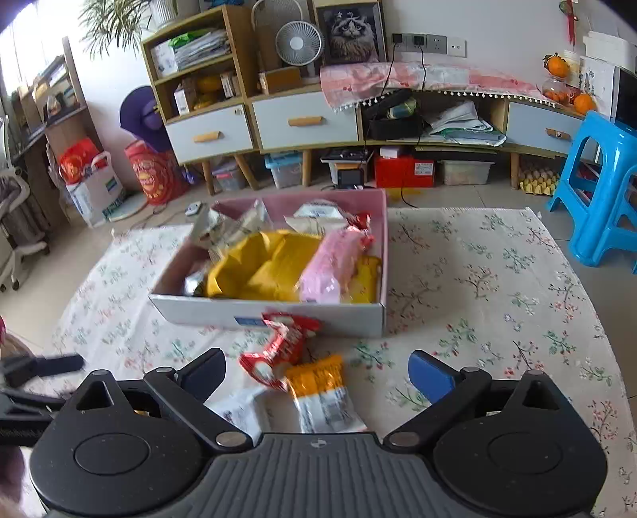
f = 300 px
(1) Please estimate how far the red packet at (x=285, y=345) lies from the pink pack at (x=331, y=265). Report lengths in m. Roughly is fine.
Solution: 0.08
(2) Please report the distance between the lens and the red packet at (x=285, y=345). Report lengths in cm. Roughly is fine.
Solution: 24
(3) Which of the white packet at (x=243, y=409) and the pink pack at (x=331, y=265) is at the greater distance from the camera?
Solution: pink pack
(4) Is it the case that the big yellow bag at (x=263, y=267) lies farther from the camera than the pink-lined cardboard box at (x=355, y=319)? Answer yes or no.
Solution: yes
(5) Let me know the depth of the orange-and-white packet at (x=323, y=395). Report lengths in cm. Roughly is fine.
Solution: 22
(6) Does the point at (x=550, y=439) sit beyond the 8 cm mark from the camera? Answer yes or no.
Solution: no
